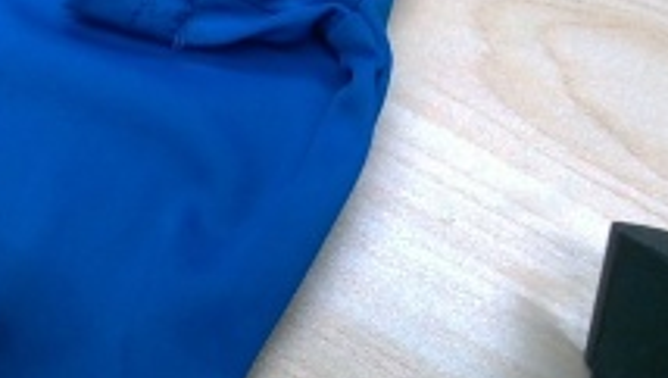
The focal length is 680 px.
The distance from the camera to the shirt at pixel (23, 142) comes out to 92 mm.
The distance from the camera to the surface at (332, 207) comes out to 95 mm.
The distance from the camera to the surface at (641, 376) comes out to 83 mm.
